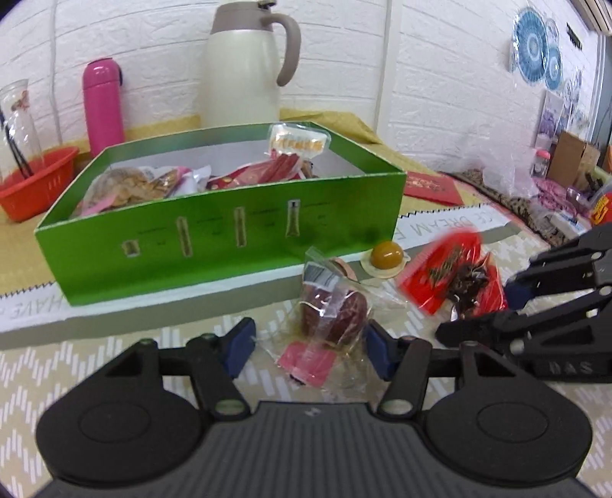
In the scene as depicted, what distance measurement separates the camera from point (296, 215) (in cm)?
19.4

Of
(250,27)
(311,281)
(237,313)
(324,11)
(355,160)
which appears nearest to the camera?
(311,281)

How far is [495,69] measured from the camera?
61.2cm

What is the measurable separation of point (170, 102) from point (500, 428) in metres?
0.565

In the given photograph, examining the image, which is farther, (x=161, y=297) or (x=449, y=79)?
(x=449, y=79)

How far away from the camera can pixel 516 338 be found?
0.108 m

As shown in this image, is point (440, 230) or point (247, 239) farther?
point (440, 230)

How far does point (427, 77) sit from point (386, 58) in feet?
0.462

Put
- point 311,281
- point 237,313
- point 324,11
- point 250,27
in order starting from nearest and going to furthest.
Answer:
point 311,281, point 237,313, point 250,27, point 324,11

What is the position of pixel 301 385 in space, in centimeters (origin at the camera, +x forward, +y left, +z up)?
(14.1, 0.7, -7.0)

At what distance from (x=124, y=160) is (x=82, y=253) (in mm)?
206

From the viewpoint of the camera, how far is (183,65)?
379 mm

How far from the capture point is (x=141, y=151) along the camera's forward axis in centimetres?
29.2

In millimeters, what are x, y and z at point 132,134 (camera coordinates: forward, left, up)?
(401, 328, 214)

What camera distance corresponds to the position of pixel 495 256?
254mm

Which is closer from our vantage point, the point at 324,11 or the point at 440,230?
the point at 440,230

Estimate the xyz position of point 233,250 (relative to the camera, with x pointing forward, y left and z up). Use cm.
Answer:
(19.1, 5.6, 0.2)

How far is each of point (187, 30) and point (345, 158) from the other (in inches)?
15.03

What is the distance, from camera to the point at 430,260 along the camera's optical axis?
18.1 centimetres

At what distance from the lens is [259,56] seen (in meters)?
0.332

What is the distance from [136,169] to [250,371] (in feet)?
0.529

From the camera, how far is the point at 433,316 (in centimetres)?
18.1
